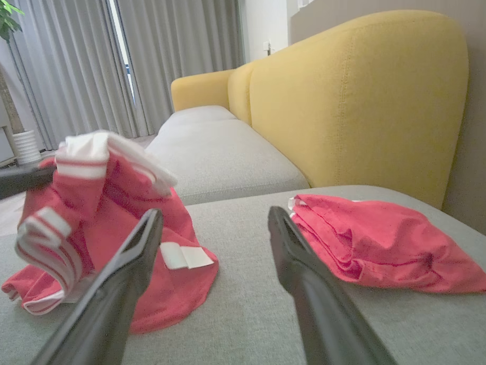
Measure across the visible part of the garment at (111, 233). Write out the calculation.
Actual span ≈ 18.9 cm
Endpoints: (23, 210), (218, 262)
Apparent span = √((218 - 23)² + (262 - 210)²) = 202 px
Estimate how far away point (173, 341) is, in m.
0.23
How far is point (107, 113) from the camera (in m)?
3.60
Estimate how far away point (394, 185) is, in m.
0.61
